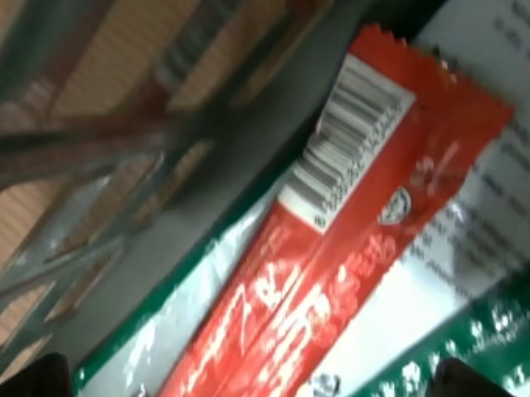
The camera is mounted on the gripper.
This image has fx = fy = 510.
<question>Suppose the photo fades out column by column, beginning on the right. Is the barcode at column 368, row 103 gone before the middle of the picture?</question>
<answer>Yes</answer>
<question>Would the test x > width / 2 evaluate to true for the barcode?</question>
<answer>Yes</answer>
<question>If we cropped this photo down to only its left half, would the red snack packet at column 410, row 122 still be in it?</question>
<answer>No</answer>
